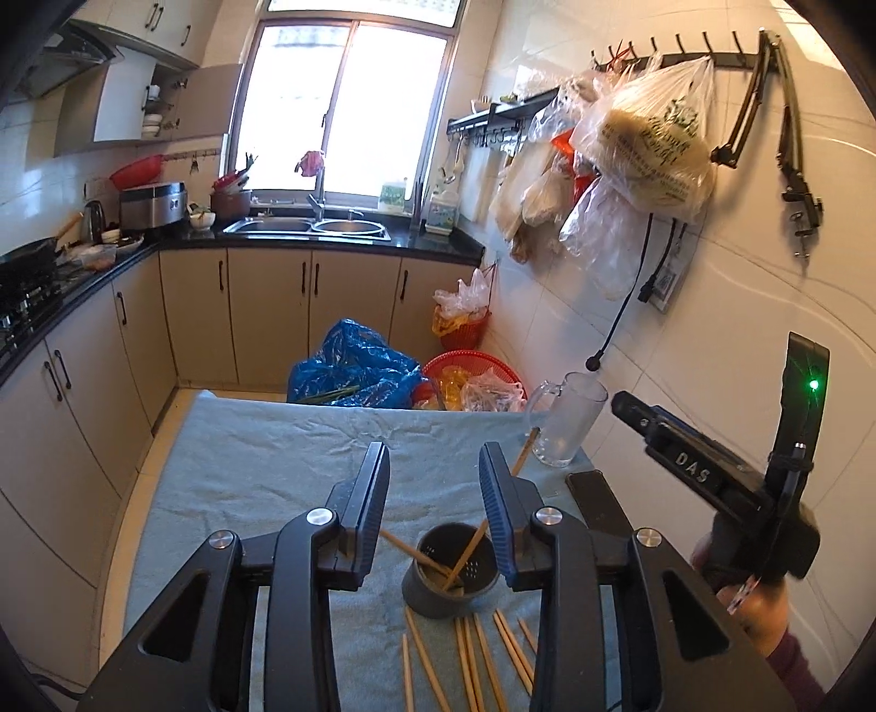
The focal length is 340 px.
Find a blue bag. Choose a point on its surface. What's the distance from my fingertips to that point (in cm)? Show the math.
Where the fingertips would meet: at (434, 452), depth ≈ 13.1 cm
Blue bag: at (354, 354), depth ≈ 88.5 cm
Ahead = object depth - fingertip depth = 88.5 - 13.1 = 75.4 cm
Right of the fingertips ≈ -21.6 cm
Down from the fingertips ≈ -6.2 cm
Distance = √(ahead² + right² + down²) = √(75.4² + (-21.6)² + (-6.2)²) = 78.7 cm
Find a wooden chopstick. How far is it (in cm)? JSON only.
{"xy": [534, 434], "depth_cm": 30.0}
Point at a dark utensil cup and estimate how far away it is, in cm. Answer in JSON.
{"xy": [442, 542], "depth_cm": 29.8}
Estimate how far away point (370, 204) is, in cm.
172.7
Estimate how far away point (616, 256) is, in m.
0.608
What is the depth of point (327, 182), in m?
1.617
